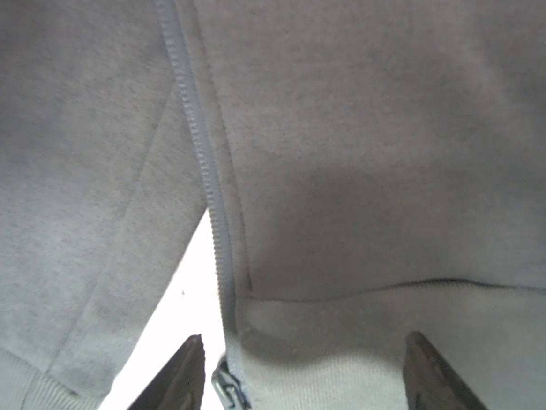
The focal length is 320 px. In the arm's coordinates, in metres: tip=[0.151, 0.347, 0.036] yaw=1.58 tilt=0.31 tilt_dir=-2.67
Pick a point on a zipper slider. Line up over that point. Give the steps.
Zipper slider: pixel (235, 406)
Spot straight below the gripper: (307, 319)
Error right in the image ≈ -0.029 m
Error up in the image ≈ -0.042 m
Image right, in the arm's axes = (cos(yaw), sin(yaw)) = (cos(1.58), sin(1.58)) = (-0.009, 1.000)
Image up, in the arm's axes = (-sin(yaw), cos(yaw)) = (-1.000, -0.009)
Move = error right * image right + error up * image up = -0.029 * (-0.009, 1.000) + (-0.042) * (-1.000, -0.009) = (0.042, -0.029) m
Goal = tip + move = (0.151, 0.347) + (0.042, -0.029) = (0.193, 0.318) m
Distance to move = sqrt(0.042^2 + (-0.029)^2) = 0.051 m
Lined up to begin with (within 0.02 m)? 0.051 >= 0.02, so no
